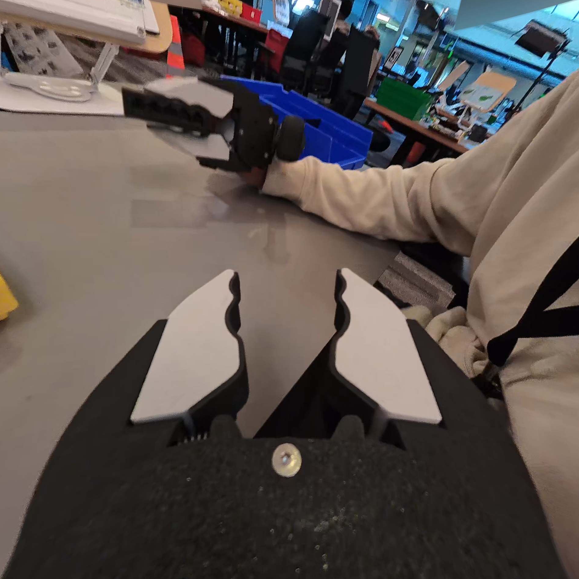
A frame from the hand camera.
Q1. Let me check the distance from the spot at (165, 351) to the spot at (531, 393).
1) 44.2 cm 2) 68.3 cm 3) 18.6 cm 4) 28.7 cm
A1. 4)

Q2. Judging from the image, how far is the spot at (69, 41) from the spot at (207, 340)?
1) 956.6 cm 2) 481.2 cm
A2. 2)

Q3. Is the spot at (207, 340) nearer than 20 cm to the camera or not?
1) Yes 2) No
A3. 1)

Q4. distance from camera to the spot at (267, 277)?
1) 29.8 cm 2) 43.2 cm 3) 62.7 cm
A4. 1)

Q5. Estimate the camera's range to the spot at (287, 449).
1) 2.6 cm 2) 20.2 cm 3) 10.2 cm 4) 5.1 cm
A5. 4)

Q6. distance the spot at (260, 47) and the spot at (287, 449)
1) 1601.8 cm 2) 745.4 cm 3) 346.9 cm 4) 161.4 cm
A6. 3)

Q7. distance from camera to the spot at (69, 41)?
1) 408.9 cm 2) 290.0 cm 3) 205.6 cm 4) 145.8 cm
A7. 2)

